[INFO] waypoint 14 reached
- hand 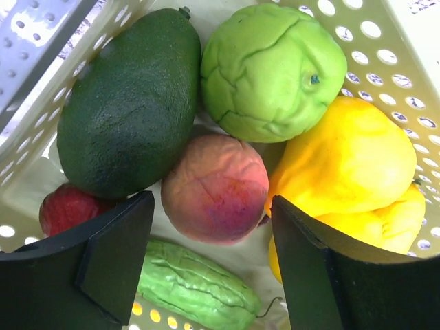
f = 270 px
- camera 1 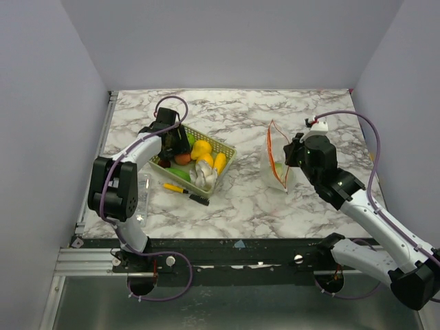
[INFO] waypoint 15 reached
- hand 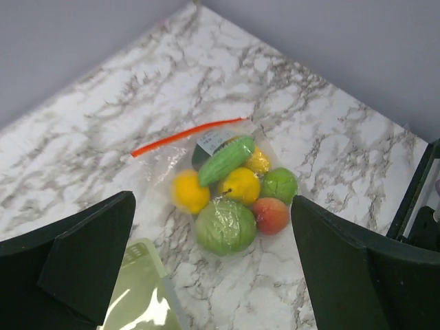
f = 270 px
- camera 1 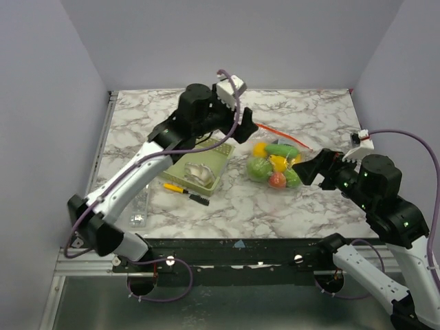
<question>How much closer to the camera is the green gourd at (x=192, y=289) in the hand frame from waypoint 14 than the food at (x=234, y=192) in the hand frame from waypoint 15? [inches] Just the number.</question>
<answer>10.1</answer>
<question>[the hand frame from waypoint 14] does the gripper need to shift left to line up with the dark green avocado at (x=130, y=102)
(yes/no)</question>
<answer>Yes.</answer>
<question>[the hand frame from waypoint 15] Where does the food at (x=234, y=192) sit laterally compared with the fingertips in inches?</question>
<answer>right 1.0</answer>
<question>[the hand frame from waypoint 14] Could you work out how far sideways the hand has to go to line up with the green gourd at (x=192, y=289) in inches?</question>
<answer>left 0.5</answer>
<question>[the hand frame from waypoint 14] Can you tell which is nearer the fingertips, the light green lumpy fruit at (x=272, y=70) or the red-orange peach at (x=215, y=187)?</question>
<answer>red-orange peach</answer>
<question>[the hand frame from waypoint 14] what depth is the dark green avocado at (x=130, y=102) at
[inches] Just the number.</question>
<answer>4.4</answer>
